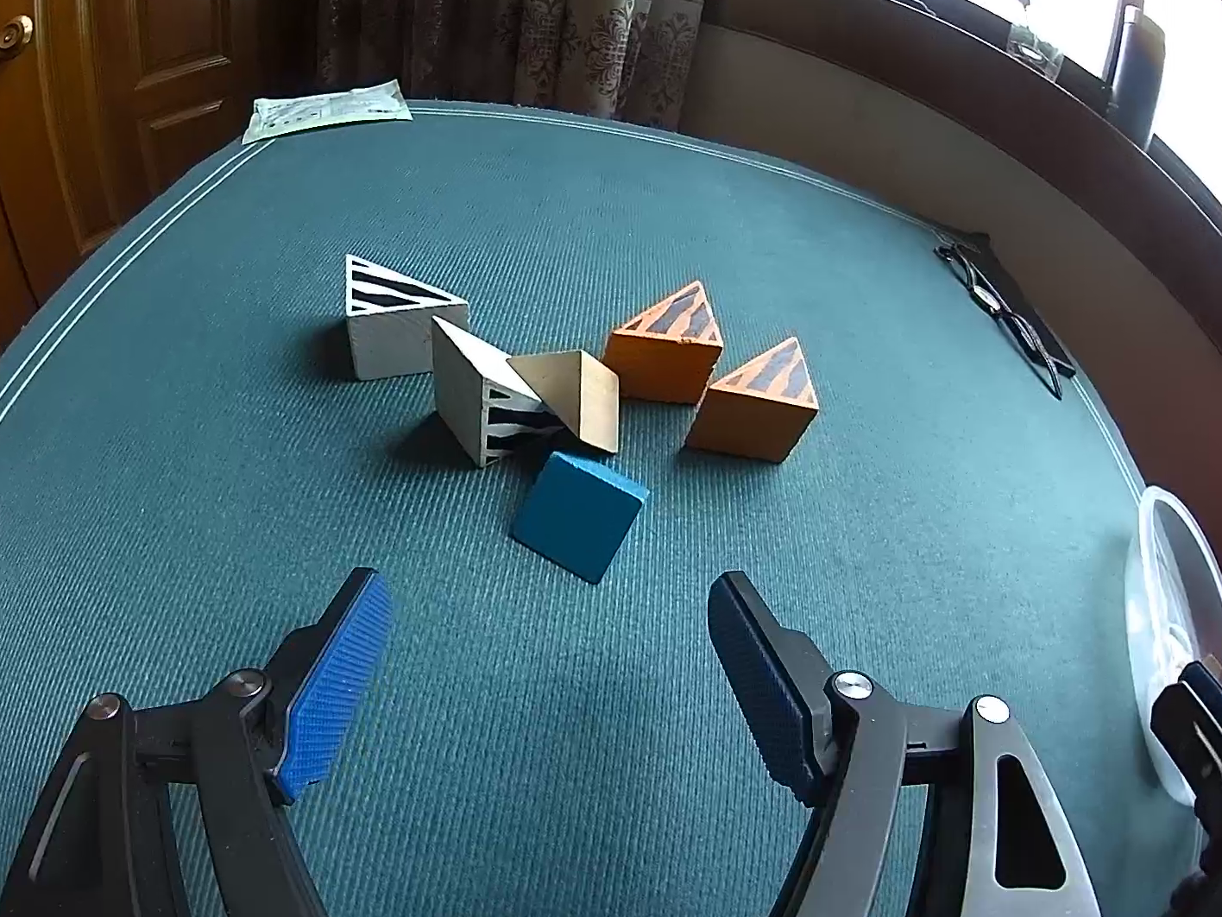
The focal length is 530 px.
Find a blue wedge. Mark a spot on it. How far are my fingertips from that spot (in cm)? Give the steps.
Where the fingertips would meet: pixel (543, 571), depth ≈ 13.1 cm
Blue wedge: pixel (579, 528), depth ≈ 14.3 cm
Ahead = object depth - fingertip depth = 14.3 - 13.1 = 1.2 cm
Right of the fingertips ≈ 1.0 cm
Down from the fingertips ≈ -0.9 cm
Total distance = √(ahead² + right² + down²) = √(1.2² + 1.0² + (-0.9)²) = 1.8 cm
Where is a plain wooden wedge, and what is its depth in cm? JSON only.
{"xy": [576, 398], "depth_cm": 15.2}
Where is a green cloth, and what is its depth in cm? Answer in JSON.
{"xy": [114, 540], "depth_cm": 12.6}
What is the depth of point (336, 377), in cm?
18.2
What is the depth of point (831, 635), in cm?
13.8
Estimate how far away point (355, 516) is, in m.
0.148
